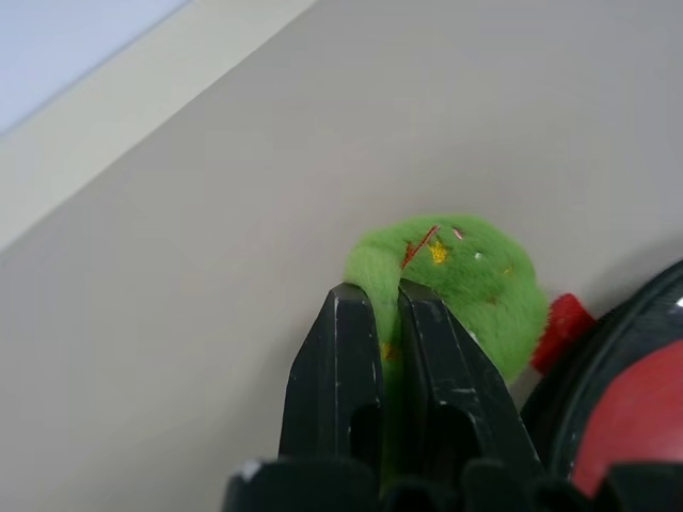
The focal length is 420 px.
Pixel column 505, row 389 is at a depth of 2.6 inches.
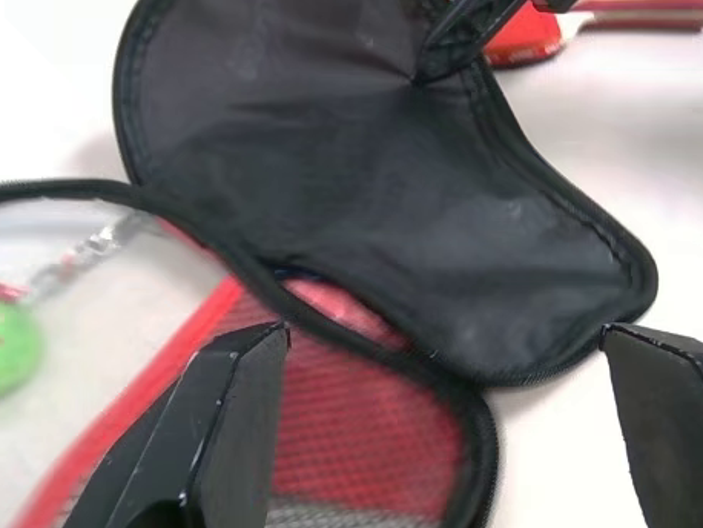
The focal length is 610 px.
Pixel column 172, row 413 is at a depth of 2.7 inches.
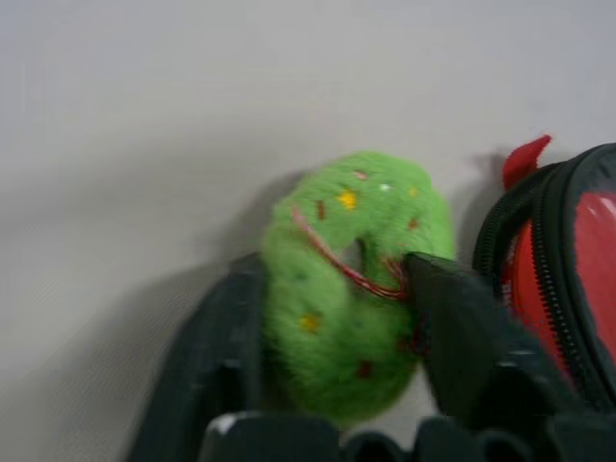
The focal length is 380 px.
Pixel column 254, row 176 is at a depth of 5.0 inches.
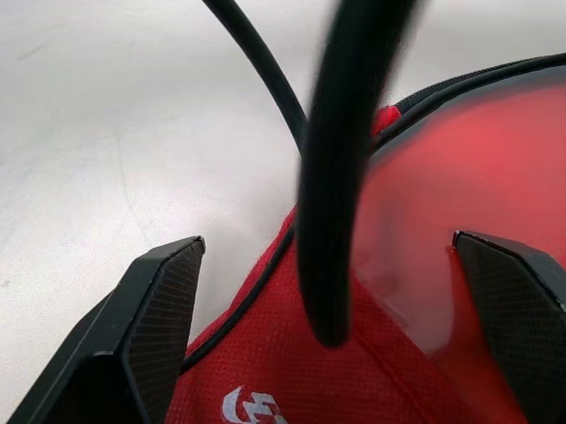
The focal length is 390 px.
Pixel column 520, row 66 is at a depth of 4.8 inches.
